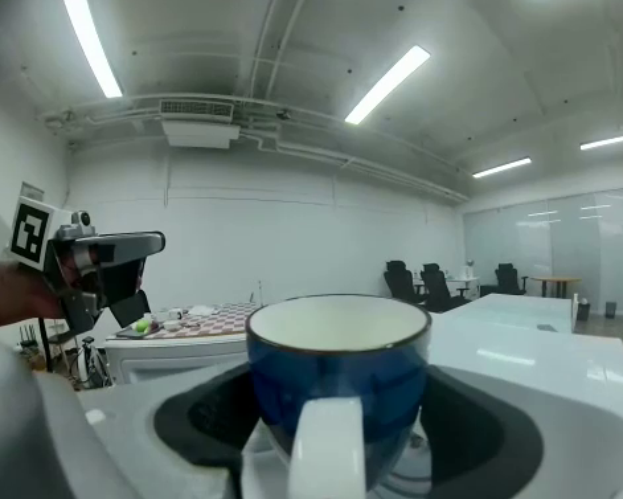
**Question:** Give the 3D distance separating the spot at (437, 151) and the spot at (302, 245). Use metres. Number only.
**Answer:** 4.09

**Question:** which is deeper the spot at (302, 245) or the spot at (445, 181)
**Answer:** spot at (445, 181)

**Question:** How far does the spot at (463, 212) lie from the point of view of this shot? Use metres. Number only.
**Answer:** 4.69

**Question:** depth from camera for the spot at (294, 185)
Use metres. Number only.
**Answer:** 3.37

